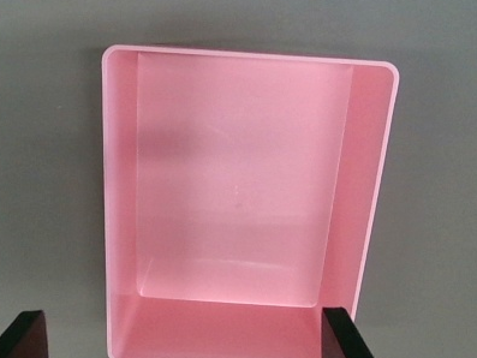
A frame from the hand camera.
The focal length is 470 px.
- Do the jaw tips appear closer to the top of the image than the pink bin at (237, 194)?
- no
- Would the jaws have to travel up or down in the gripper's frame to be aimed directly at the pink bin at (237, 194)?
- down
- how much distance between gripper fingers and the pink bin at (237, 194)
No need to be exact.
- around 0.35 metres
